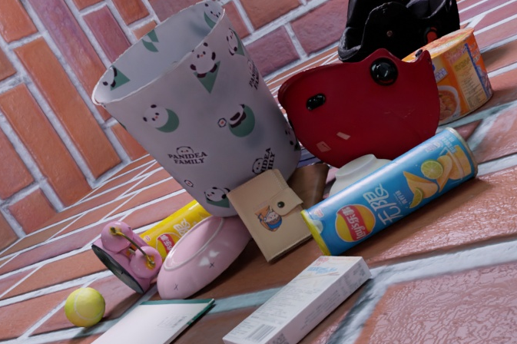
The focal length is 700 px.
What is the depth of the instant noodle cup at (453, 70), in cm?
116.0
